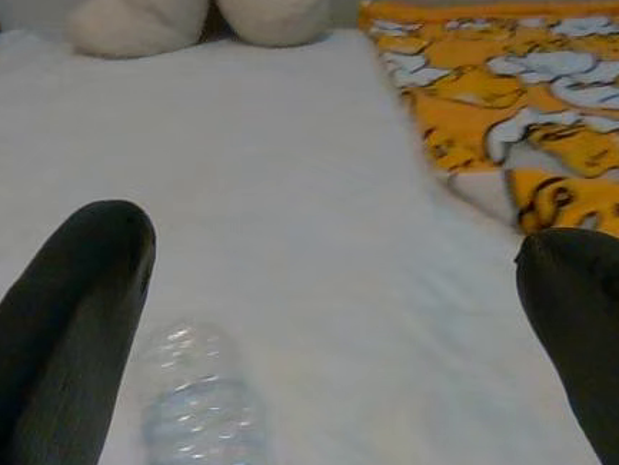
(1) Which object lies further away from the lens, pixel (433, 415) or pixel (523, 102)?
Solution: Pixel (523, 102).
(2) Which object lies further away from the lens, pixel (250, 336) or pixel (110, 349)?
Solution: Pixel (250, 336).
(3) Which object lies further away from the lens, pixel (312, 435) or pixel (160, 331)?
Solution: Pixel (160, 331).
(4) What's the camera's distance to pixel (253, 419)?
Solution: About 31.3 centimetres.
